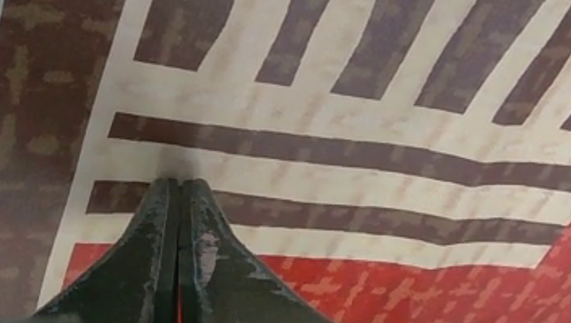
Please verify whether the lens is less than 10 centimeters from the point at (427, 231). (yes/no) no
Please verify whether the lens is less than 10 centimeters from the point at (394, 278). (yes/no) no
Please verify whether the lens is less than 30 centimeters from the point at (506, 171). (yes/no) yes
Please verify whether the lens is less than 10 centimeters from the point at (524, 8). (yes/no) no
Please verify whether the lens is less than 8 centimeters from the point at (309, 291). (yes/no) no
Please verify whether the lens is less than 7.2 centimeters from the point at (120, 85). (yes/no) no
